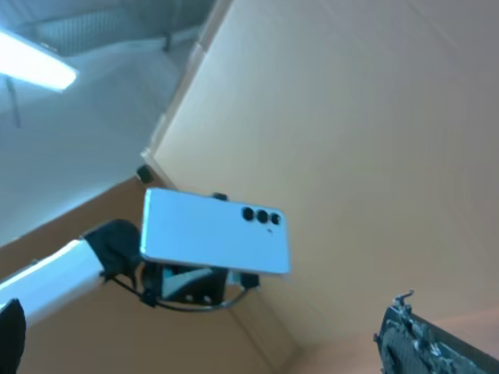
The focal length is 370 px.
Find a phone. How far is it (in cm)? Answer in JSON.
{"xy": [202, 231], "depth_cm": 35.1}
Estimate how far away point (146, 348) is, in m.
0.959
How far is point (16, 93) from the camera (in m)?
3.331
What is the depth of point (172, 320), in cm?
101.7
